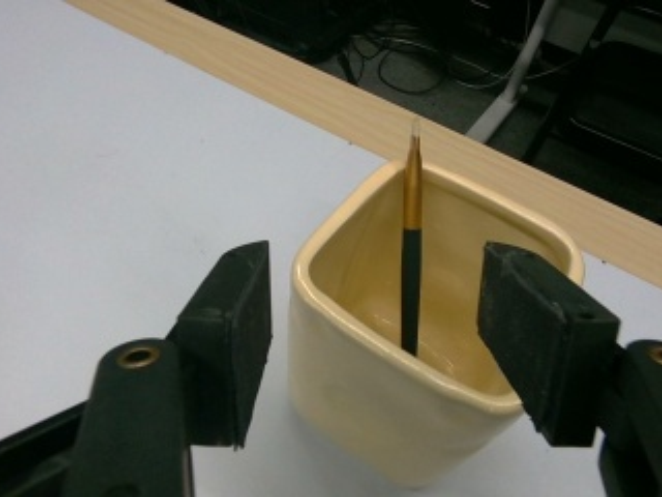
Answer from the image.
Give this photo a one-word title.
Reaching

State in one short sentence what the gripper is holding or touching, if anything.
The gripper's jaws are open and it doesn't appear to be holding anything.

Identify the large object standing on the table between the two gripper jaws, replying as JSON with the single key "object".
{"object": "cream-colored ceramic cup"}

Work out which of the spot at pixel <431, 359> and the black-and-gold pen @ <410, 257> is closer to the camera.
The black-and-gold pen @ <410, 257>

